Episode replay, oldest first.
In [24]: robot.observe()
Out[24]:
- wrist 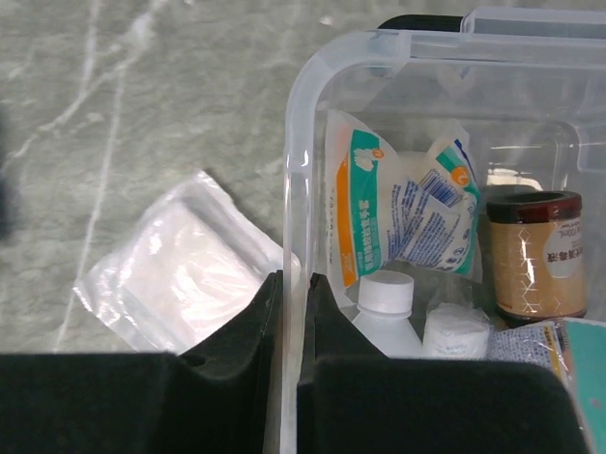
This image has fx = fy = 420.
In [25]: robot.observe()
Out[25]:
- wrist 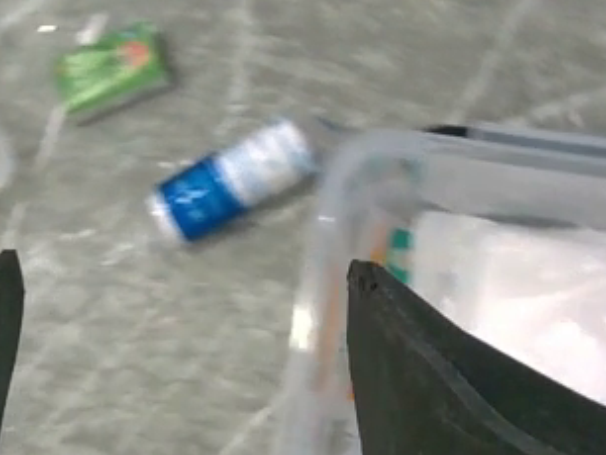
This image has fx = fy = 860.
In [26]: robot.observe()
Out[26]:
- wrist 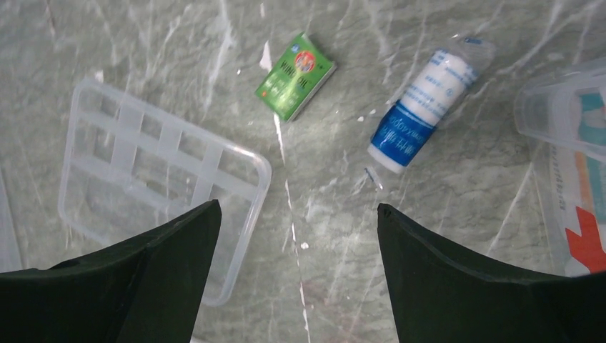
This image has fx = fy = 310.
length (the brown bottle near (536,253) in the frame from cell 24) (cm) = 6
